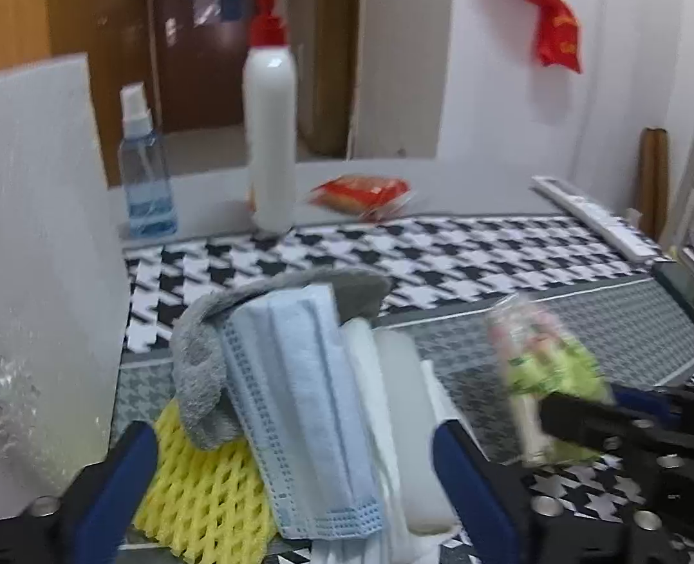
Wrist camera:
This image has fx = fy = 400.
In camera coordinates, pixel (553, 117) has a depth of 139.6 cm.
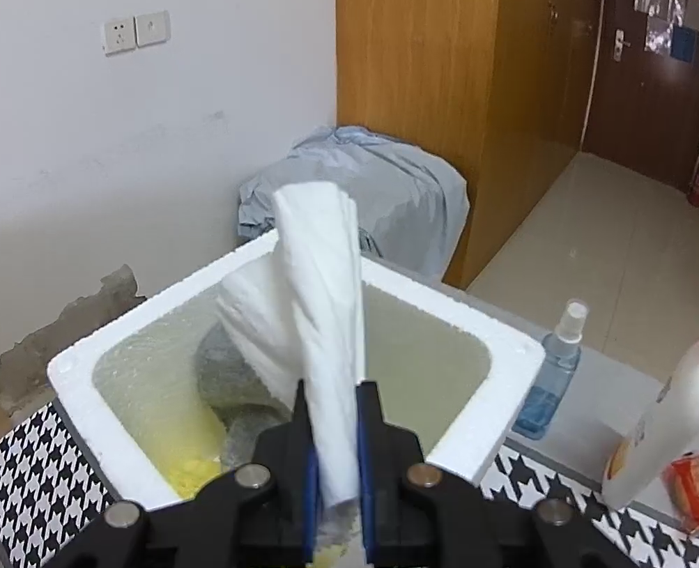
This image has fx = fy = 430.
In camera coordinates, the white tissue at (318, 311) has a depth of 11.9 cm.
